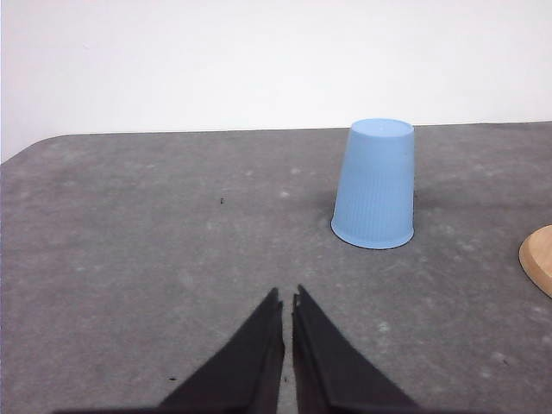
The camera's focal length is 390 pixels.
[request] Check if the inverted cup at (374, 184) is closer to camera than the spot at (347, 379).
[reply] no
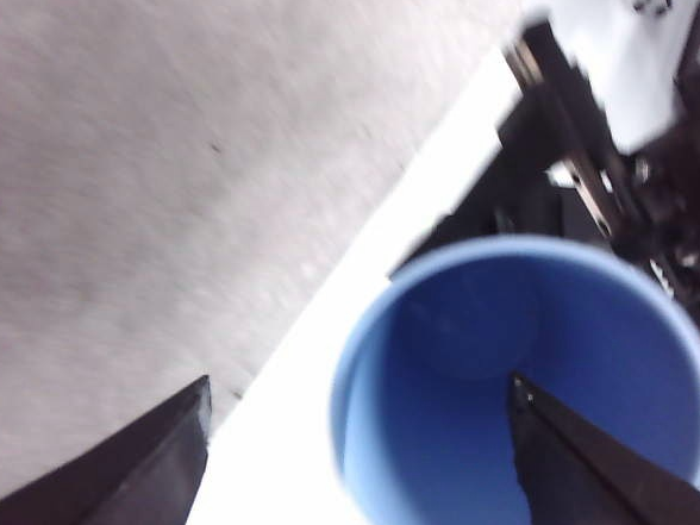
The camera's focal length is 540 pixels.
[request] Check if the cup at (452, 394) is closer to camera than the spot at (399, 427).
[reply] no
